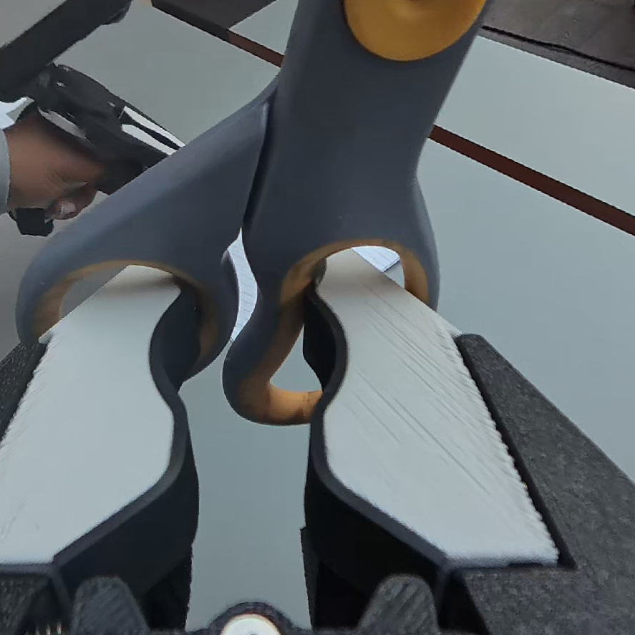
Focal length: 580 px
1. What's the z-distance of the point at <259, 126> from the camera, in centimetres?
Around 9.0 cm
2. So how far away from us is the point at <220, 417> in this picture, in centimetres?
Around 41.8 cm
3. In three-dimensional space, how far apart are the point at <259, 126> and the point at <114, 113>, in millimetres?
Around 377 mm
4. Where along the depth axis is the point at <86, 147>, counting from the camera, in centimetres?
Around 39.7 cm
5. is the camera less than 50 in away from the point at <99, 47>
Yes
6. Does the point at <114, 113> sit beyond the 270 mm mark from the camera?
Yes
